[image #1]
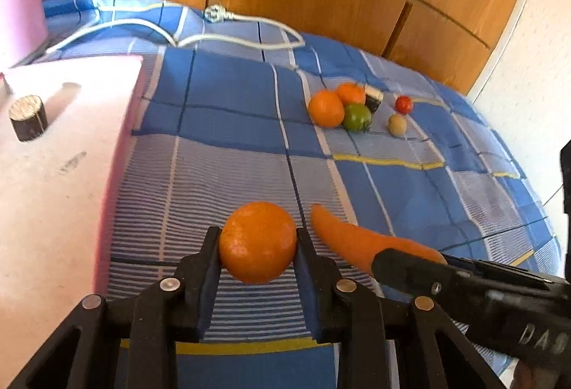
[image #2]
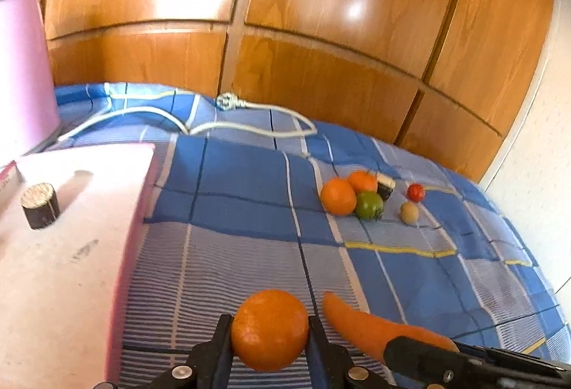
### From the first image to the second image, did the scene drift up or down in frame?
down

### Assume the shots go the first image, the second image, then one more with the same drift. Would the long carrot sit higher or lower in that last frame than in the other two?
lower

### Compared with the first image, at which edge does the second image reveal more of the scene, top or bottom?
top

